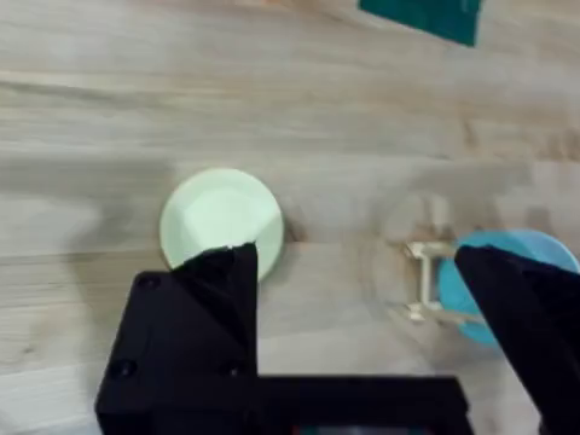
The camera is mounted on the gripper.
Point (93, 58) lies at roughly 358 mm from the camera.
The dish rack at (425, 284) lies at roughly 496 mm from the camera.
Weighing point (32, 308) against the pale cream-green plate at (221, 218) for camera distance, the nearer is point (32, 308).
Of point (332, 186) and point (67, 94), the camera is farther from point (332, 186).
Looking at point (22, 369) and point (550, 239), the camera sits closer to point (22, 369).
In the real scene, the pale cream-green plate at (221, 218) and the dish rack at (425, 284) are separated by 243 mm, point to point.
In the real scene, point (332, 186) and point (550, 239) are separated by 218 mm, point to point.
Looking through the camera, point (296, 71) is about 439 mm away.
